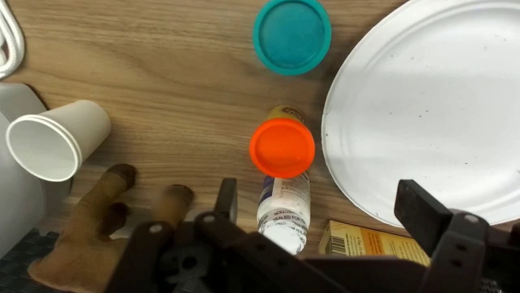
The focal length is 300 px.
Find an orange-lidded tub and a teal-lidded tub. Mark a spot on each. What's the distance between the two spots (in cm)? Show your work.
Orange-lidded tub: at (282, 147), depth ≈ 23.3 cm
Teal-lidded tub: at (292, 36), depth ≈ 19.6 cm
Difference in the image plane ≈ 7.3 cm
Depth difference = 23.3 − 19.6 = 3.7 cm
Distance = √(difference in the image plane² + depth difference²) = √(7.3² + 3.7²) = 8.2 cm
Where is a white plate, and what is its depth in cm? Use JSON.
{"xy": [353, 134], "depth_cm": 26.9}
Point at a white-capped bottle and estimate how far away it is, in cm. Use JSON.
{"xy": [287, 211], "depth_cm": 23.3}
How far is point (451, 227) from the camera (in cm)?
10.7
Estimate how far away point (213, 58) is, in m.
0.261
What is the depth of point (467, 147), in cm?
26.6
